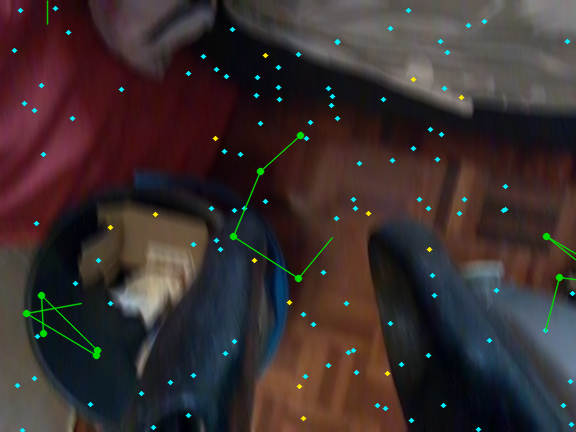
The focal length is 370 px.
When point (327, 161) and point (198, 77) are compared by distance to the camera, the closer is point (198, 77).
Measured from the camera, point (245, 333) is 6 centimetres away.
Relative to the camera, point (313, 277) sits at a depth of 69 centimetres.
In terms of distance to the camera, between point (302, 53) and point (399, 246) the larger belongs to point (302, 53).
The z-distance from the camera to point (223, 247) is 8 centimetres.
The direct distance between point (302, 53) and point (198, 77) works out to 18 centimetres.
